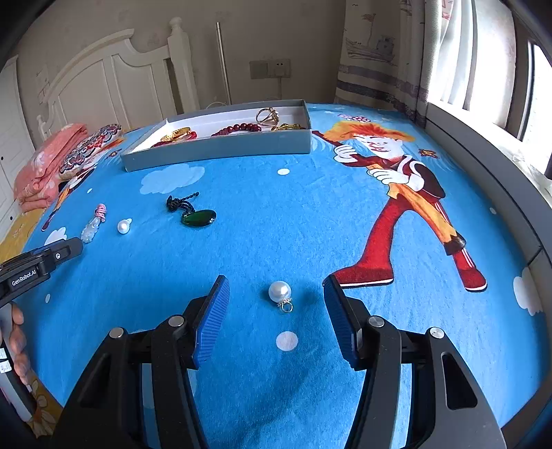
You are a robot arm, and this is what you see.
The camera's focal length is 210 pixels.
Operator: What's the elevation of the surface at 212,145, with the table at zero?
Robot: Its height is 2.0 centimeters.
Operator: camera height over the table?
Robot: The camera is at 12.7 centimeters.
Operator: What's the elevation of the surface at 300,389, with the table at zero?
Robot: It's 0.0 centimeters up.
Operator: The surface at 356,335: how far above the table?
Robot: Its height is 4.7 centimeters.
